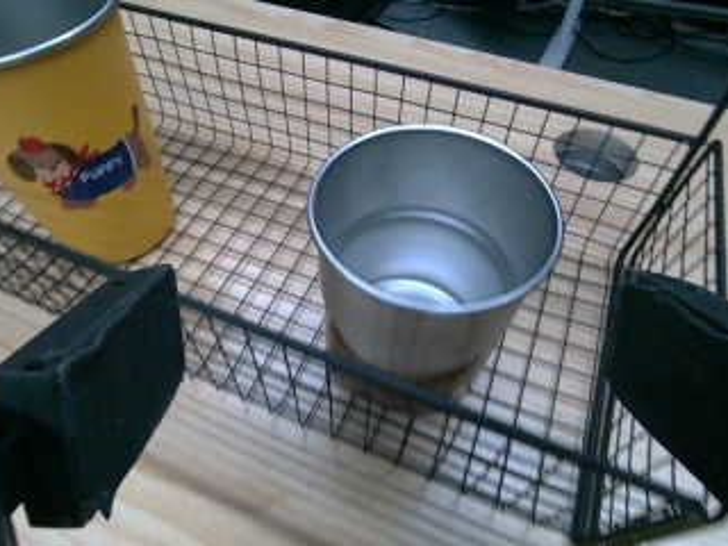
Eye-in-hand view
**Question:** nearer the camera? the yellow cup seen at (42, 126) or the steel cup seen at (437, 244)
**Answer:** The yellow cup.

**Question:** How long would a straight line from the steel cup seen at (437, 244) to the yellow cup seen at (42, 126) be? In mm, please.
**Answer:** Approx. 158 millimetres.

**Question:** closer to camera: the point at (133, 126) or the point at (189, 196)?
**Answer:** The point at (133, 126).

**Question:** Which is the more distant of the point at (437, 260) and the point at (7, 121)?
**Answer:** The point at (437, 260).

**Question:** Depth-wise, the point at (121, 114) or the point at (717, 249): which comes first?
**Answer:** The point at (717, 249).

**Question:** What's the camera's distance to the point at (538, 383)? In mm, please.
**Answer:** Approx. 210 millimetres.

